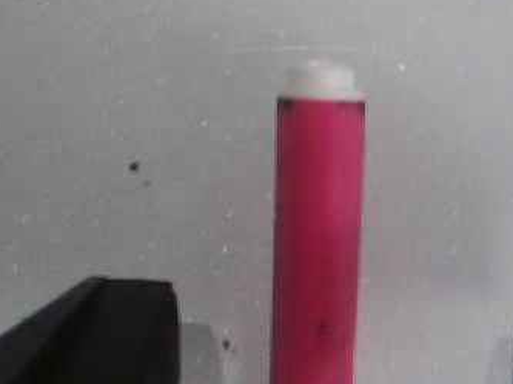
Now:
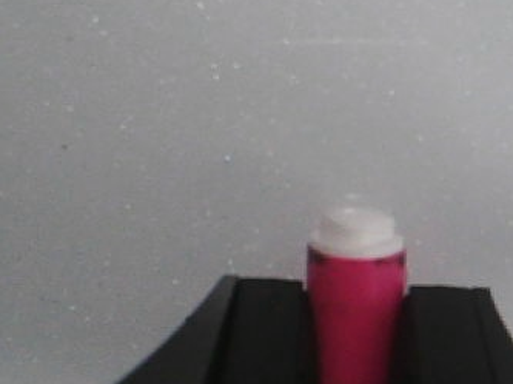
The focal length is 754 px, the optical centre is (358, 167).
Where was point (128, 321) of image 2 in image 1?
[80, 174]
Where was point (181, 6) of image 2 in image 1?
out of view
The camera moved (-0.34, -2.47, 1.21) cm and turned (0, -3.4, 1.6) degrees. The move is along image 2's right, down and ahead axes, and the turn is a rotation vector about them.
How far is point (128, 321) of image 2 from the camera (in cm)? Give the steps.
In image 1: (80, 174)
Lens distortion: small
With the camera's turn undone = (80, 174) rotated by (0, 3.4, -1.6) degrees = (130, 181)
Disparity in y = 181 - 321 = -140 px
Pixels from centre = 181 - 167 = 14 px
Depth = (focal length × move down - pixels from centre × move ahead) / disparity = (754 × (-2.47) - 14 × 1.21) / (-140) = (-1862.38 - 16.94) / (-140) = -1879.32 / (-140) = 13.4 cm
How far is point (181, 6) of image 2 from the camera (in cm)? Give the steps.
In image 1: out of view, so can't triangulate
Depth ≈ 12.8 cm
